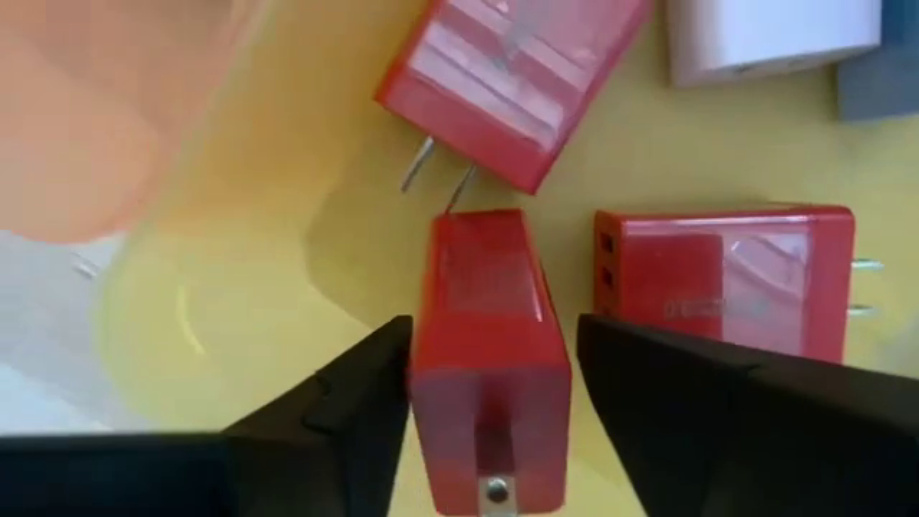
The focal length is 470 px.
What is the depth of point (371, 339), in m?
0.09
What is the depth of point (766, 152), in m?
0.13
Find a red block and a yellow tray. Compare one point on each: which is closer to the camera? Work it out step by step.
Red block: pixel (490, 375), depth ≈ 7.4 cm
Yellow tray: pixel (273, 263), depth ≈ 14.6 cm
Comparison: 7.4 < 14.6
Closer to the camera: red block
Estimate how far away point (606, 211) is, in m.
0.13
